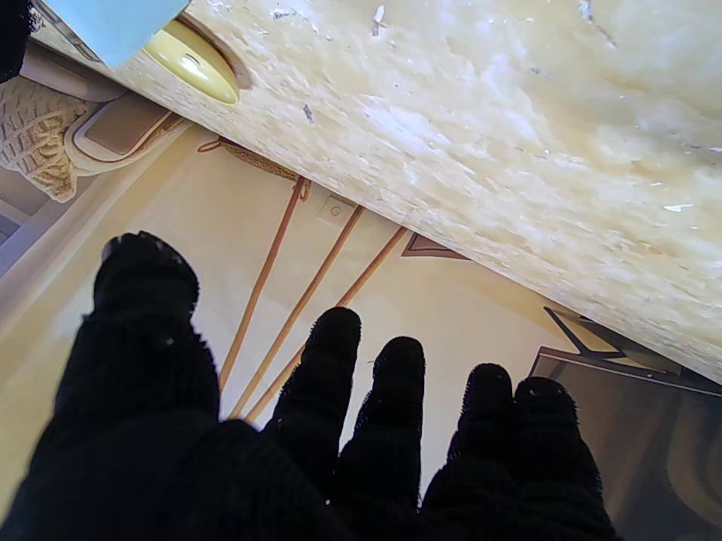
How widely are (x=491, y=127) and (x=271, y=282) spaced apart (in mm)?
431

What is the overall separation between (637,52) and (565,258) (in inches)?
9.17

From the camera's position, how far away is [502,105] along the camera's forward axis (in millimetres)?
203

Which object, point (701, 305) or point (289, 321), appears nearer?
point (701, 305)

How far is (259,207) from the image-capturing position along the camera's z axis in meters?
0.631

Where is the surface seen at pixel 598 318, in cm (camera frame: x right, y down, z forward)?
(26.9, 5.4, 46.6)

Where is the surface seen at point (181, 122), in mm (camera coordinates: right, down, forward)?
(-292, -242, 668)

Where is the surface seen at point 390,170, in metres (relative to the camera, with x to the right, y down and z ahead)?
(0.027, -0.090, 0.371)

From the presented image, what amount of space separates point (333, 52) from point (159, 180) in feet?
1.649

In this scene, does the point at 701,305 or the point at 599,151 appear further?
the point at 701,305

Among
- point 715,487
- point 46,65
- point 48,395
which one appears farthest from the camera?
point 46,65

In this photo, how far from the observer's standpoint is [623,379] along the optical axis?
1.693ft

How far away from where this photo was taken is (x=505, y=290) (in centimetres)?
53.5

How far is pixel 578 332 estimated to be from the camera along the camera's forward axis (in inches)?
20.10

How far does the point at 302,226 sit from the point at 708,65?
0.522 meters

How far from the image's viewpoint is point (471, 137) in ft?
0.807

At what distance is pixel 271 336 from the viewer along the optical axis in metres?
0.572

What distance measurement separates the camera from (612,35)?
13.8 centimetres

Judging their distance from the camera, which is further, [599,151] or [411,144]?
[411,144]

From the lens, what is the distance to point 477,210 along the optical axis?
353mm

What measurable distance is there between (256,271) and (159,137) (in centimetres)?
28.2

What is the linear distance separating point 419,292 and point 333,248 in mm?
139

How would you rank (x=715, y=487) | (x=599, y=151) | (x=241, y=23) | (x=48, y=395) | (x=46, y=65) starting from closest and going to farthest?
(x=599, y=151) < (x=241, y=23) < (x=715, y=487) < (x=48, y=395) < (x=46, y=65)
